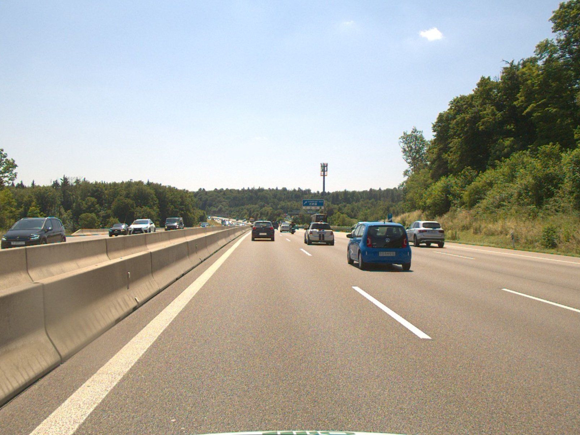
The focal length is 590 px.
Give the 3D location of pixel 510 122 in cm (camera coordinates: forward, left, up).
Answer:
(7141, -2673, 1092)

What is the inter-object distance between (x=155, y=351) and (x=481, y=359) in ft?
12.1

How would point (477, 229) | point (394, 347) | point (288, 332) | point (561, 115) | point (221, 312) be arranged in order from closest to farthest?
point (394, 347) < point (288, 332) < point (221, 312) < point (477, 229) < point (561, 115)

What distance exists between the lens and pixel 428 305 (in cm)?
1075

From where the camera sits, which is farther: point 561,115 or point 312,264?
point 561,115

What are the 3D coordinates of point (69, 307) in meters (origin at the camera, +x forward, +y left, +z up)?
(6.76, 2.56, -1.00)

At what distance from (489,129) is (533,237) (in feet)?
106

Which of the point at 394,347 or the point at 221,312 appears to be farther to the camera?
the point at 221,312

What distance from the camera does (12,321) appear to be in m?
5.19

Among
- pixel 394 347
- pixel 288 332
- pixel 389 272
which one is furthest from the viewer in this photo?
pixel 389 272

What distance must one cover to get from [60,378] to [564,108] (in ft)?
218

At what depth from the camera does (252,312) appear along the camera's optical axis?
31.5 feet

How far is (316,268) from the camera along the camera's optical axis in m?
18.4

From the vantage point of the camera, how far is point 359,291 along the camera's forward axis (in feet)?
41.0

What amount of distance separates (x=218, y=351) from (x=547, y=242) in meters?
36.0

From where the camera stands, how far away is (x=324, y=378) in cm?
580

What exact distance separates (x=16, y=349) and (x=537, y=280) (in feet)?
45.5

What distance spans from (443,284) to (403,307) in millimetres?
4378

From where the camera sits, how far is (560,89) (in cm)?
6103

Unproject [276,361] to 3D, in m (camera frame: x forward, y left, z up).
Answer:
(6.35, 0.15, -1.49)

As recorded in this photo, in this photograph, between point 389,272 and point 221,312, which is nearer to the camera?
point 221,312

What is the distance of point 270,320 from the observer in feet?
29.1

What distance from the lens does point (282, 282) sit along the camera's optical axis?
46.6ft
